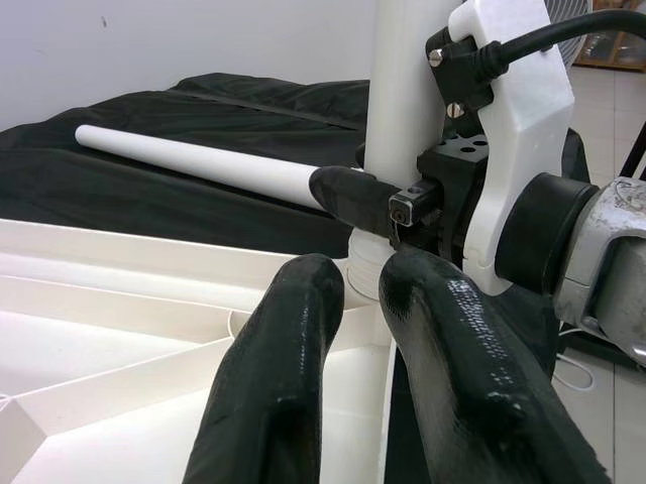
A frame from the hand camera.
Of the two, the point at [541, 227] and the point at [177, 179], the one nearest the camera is the point at [541, 227].
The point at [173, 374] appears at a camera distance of twenty-two centimetres.
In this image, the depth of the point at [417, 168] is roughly eighteen centimetres.
